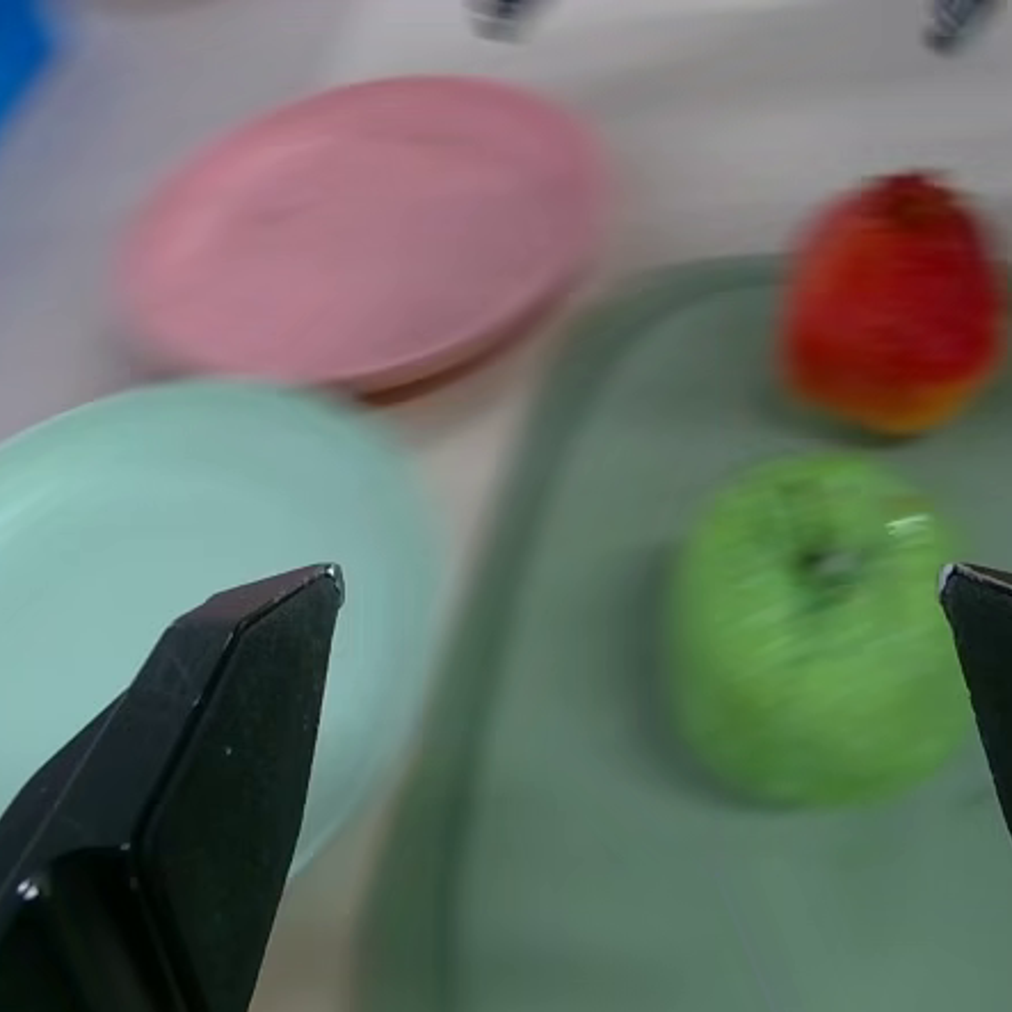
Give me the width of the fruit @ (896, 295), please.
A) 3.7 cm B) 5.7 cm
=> B
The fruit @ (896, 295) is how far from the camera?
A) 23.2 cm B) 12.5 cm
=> A
